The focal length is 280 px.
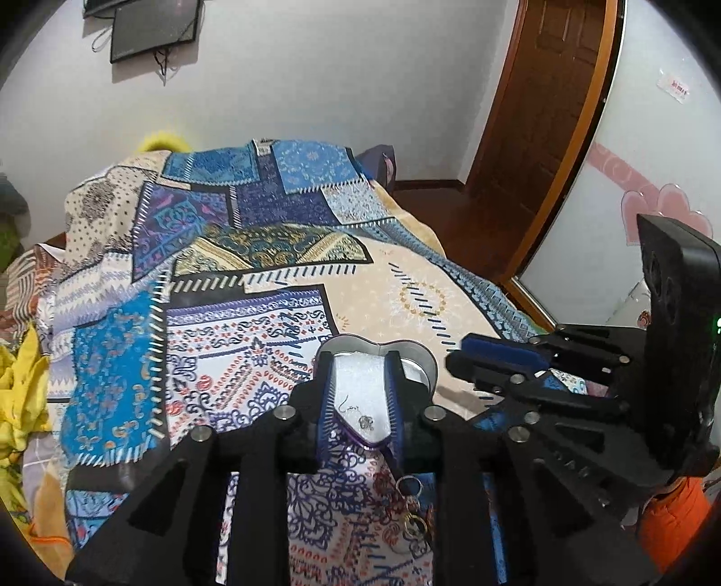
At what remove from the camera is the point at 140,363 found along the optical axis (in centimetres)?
18.2

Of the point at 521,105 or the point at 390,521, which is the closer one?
the point at 390,521

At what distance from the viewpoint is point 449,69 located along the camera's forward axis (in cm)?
126.6

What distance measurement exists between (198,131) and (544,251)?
165.3cm

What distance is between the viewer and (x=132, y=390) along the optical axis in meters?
0.167

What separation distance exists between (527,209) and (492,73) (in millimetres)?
1051

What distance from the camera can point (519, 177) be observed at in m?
1.529

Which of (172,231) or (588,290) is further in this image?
(588,290)

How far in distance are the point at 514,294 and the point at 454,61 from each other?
4.832 ft

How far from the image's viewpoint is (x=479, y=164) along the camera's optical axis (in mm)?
1814

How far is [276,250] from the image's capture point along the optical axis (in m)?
0.315

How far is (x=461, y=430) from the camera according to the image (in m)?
0.071

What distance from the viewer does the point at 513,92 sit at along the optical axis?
1.312m

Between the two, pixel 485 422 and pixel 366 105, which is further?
pixel 366 105

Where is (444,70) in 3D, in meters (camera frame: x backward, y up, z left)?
(-1.262, 1.372, -0.522)

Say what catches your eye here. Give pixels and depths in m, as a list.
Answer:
- heart-shaped tin (427, 361): 0.224 m
- silver earring (365, 422): 0.186 m
- wooden door (554, 113): 1.119 m
- bedspread (244, 343): 0.236 m

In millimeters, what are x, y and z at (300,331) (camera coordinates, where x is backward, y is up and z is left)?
(-265, -39, 59)

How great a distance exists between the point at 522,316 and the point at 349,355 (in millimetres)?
250
